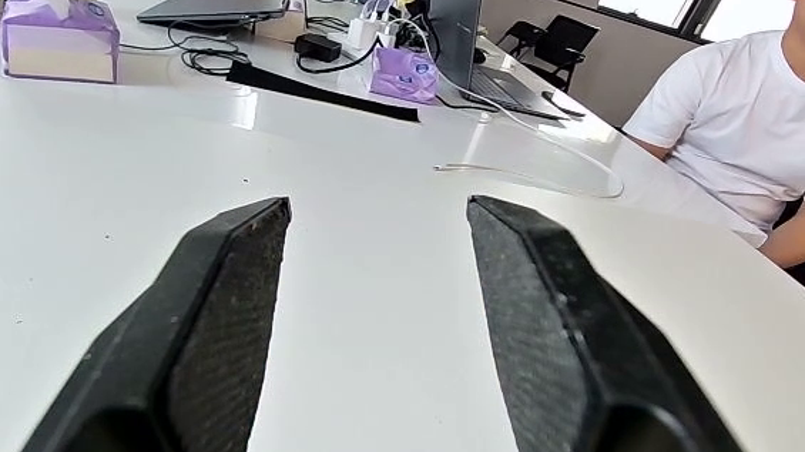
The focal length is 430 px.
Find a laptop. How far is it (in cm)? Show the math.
Pixel: (164, 13)
Endpoints: (145, 10), (285, 3)
Apparent size = √((285 − 145)² + (10 − 3)²) = 140 px
True size ≈ 23.1 cm
Distance from the camera = focal length × true size ÷ apparent size = 430 × 23.1 ÷ 140 = 71.0 cm
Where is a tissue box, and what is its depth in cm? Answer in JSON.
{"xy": [44, 46], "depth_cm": 43.5}
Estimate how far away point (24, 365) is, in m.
0.200
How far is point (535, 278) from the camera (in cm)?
6.6
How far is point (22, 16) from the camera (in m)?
0.424
